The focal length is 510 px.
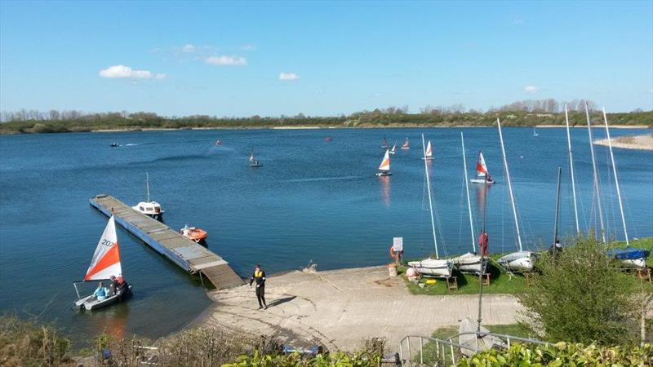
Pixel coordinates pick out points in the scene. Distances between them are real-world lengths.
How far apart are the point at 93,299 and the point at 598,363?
21613 millimetres

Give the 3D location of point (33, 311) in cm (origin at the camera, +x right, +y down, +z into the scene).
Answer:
(-1322, 576, 2292)

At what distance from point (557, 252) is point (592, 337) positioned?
25.6ft

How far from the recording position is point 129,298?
24.0 meters

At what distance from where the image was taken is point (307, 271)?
2652 centimetres

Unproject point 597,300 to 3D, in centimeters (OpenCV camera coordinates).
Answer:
(652, 281, 1221)

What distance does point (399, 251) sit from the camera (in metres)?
25.7

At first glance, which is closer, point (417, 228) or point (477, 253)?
point (477, 253)

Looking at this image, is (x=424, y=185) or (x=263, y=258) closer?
(x=263, y=258)

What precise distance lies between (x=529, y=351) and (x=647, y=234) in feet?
114

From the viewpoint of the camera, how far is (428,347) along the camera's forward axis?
15.7 m

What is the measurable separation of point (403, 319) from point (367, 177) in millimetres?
46861

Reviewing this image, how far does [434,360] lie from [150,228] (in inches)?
1137

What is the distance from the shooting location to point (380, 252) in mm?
31047

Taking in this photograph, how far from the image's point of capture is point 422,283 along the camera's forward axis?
22531 millimetres

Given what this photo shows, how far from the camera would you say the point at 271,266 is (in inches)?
1128

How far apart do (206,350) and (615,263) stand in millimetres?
10987

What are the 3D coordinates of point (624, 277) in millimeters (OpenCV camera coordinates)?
(7572, 2399, 12945)

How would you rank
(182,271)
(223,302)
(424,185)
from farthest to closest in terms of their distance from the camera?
(424,185)
(182,271)
(223,302)

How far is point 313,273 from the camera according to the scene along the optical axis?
25.9 m

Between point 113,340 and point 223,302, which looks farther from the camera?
point 223,302

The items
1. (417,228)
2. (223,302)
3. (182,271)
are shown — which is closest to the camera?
(223,302)

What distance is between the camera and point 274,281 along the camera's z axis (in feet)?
81.3
